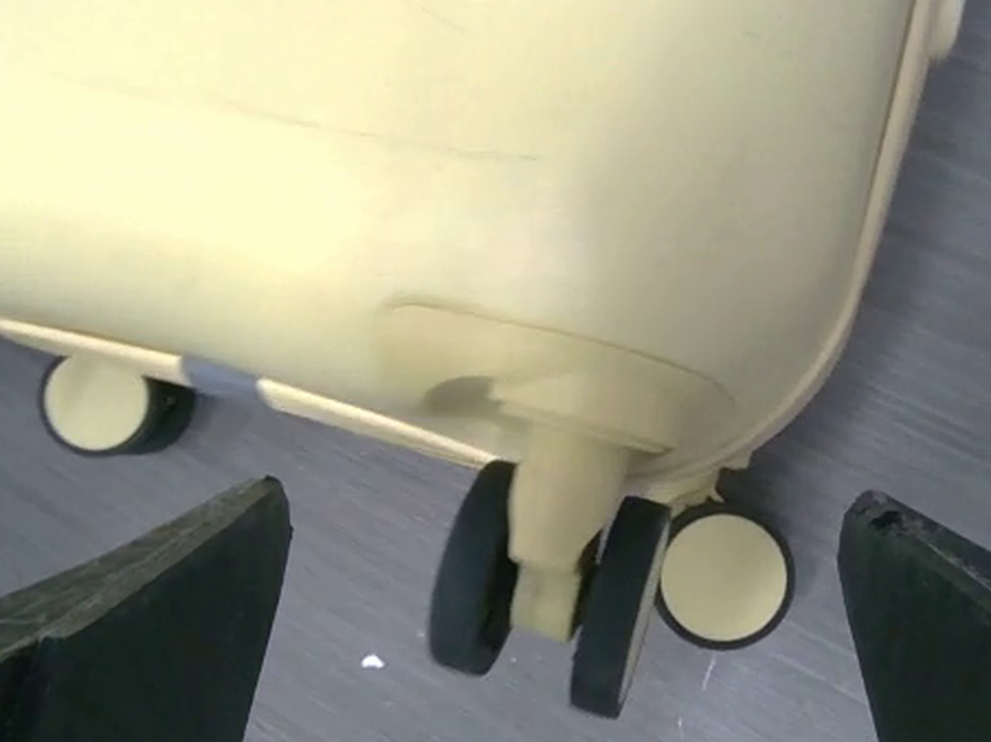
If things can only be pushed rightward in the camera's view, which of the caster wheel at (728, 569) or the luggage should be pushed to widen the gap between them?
the caster wheel

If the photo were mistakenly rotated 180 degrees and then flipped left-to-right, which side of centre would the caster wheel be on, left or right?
right

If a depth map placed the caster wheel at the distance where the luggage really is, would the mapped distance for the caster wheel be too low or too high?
too low

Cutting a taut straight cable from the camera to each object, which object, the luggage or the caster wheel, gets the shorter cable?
the luggage

